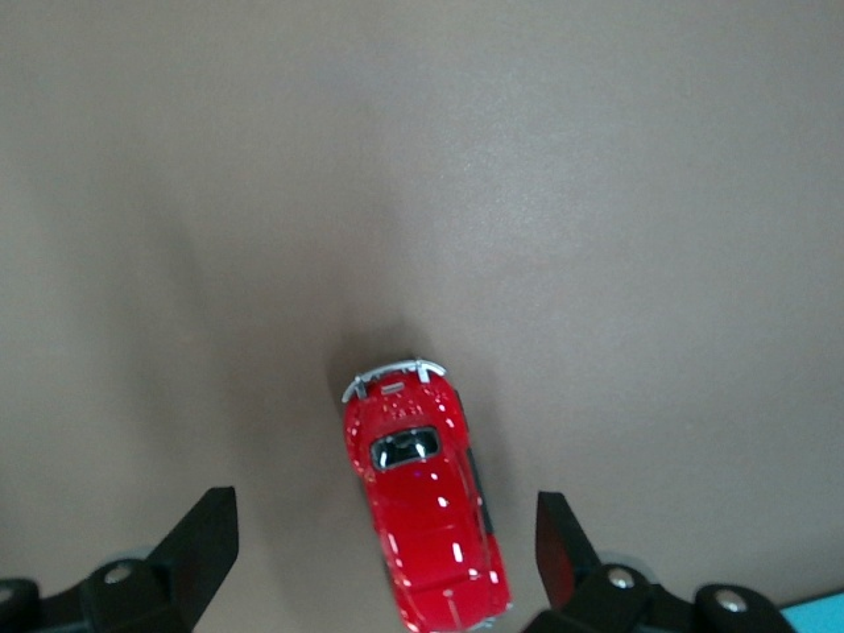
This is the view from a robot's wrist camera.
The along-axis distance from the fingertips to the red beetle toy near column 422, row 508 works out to 1.1 centimetres.
